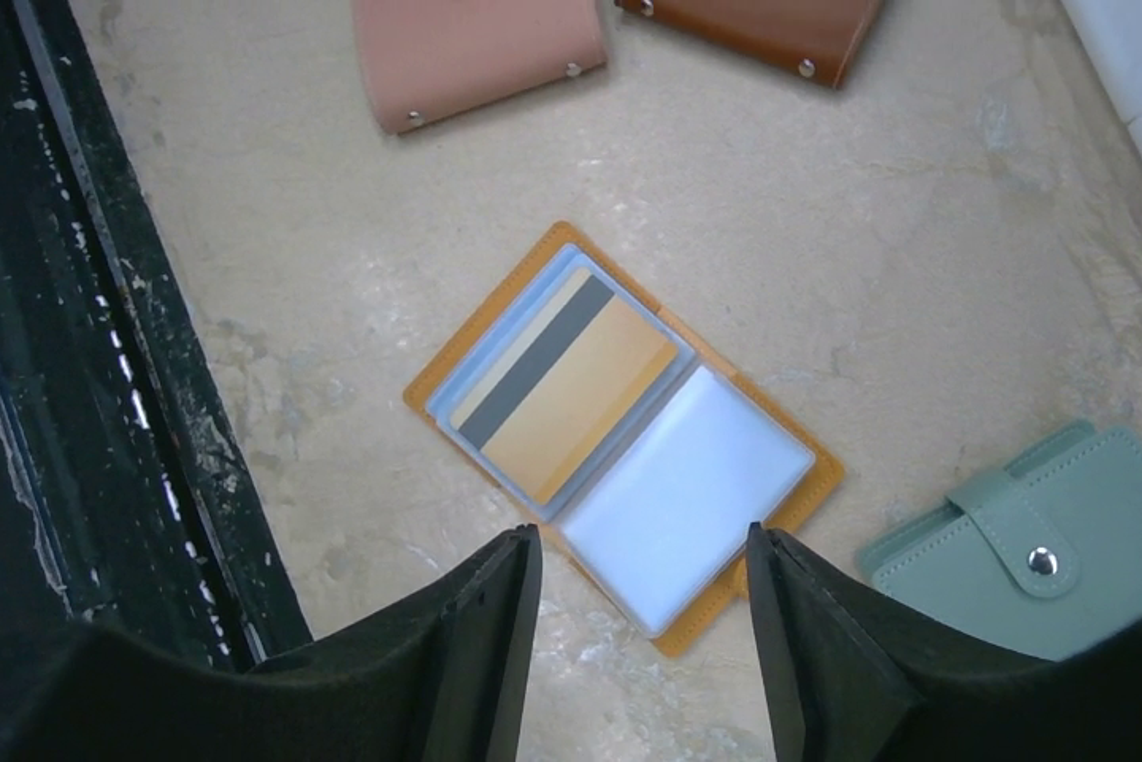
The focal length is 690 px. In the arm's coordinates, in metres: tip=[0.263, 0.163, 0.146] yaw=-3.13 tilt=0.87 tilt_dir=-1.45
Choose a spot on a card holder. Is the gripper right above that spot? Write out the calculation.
Card holder: pixel (692, 492)
Going straight down, the gripper lands at: (684, 523)
Gap right in the image ≈ 0.003 m
Gap up in the image ≈ 0.011 m
Image right, in the arm's axes = (cos(yaw), sin(yaw)) = (cos(-3.13), sin(-3.13)) = (-1.000, -0.012)
Image up, in the arm's axes = (-sin(yaw), cos(yaw)) = (0.012, -1.000)
Move = gap right × image right + gap up × image up = 0.003 × (-1.000, -0.012) + 0.011 × (0.012, -1.000) = (-0.003, -0.011) m
Goal = tip + move = (0.263, 0.163) + (-0.003, -0.011) = (0.260, 0.152) m
Distance to move = √((-0.003)² + (-0.011)²) = 0.011 m
Lined up (within 0.02 m)? 0.011 < 0.02, so yes
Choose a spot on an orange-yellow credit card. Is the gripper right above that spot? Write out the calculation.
Orange-yellow credit card: pixel (579, 389)
Going straight down, the gripper lands at: (684, 523)
Gap right in the image ≈ -0.042 m
Gap up in the image ≈ 0.052 m
Image right, in the arm's axes = (cos(yaw), sin(yaw)) = (cos(-3.13), sin(-3.13)) = (-1.000, -0.012)
Image up, in the arm's axes = (-sin(yaw), cos(yaw)) = (0.012, -1.000)
Move = gap right × image right + gap up × image up = -0.042 × (-1.000, -0.012) + 0.052 × (0.012, -1.000) = (0.043, -0.051) m
Goal = tip + move = (0.263, 0.163) + (0.043, -0.051) = (0.306, 0.112) m
Distance to move = √(0.043² + (-0.051)²) = 0.067 m
Lined up (within 0.02 m)? 0.067 ≥ 0.02, so no
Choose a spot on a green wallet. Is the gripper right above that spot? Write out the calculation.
Green wallet: pixel (1047, 540)
Going straight down, the gripper lands at: (684, 523)
Gap right in the image ≈ 0.127 m
Gap up in the image ≈ -0.005 m
Image right, in the arm's axes = (cos(yaw), sin(yaw)) = (cos(-3.13), sin(-3.13)) = (-1.000, -0.012)
Image up, in the arm's axes = (-sin(yaw), cos(yaw)) = (0.012, -1.000)
Move = gap right × image right + gap up × image up = 0.127 × (-1.000, -0.012) + (-0.005) × (0.012, -1.000) = (-0.127, 0.003) m
Goal = tip + move = (0.263, 0.163) + (-0.127, 0.003) = (0.136, 0.166) m
Distance to move = √((-0.127)² + 0.003²) = 0.127 m
Lined up (within 0.02 m)? 0.127 ≥ 0.02, so no
